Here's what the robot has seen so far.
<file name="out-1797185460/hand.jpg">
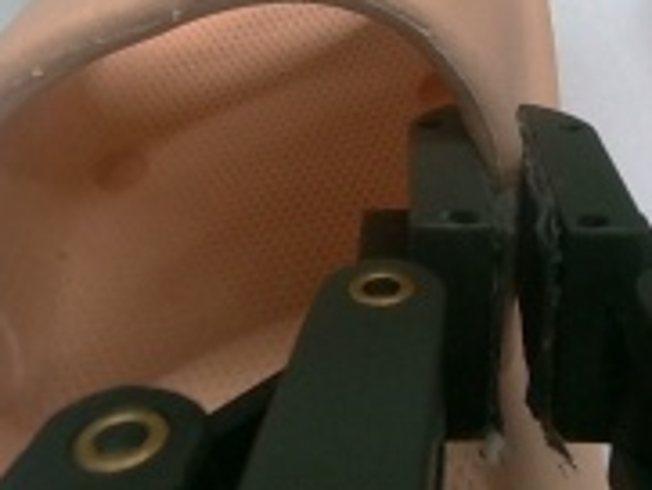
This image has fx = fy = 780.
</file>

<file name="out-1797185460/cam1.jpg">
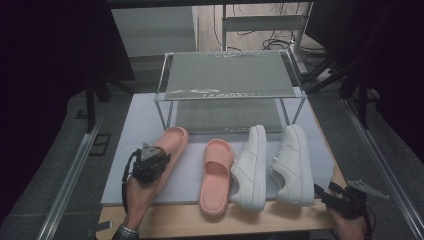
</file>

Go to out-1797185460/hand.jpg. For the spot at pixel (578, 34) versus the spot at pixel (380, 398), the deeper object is the spot at pixel (578, 34).
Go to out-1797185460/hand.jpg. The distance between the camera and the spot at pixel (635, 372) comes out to 2.9 inches.
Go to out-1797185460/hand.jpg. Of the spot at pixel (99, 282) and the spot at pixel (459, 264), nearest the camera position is the spot at pixel (459, 264).
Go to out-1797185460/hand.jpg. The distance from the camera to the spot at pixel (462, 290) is 3.2 inches.
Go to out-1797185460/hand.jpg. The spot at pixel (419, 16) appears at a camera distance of 3.7 inches.
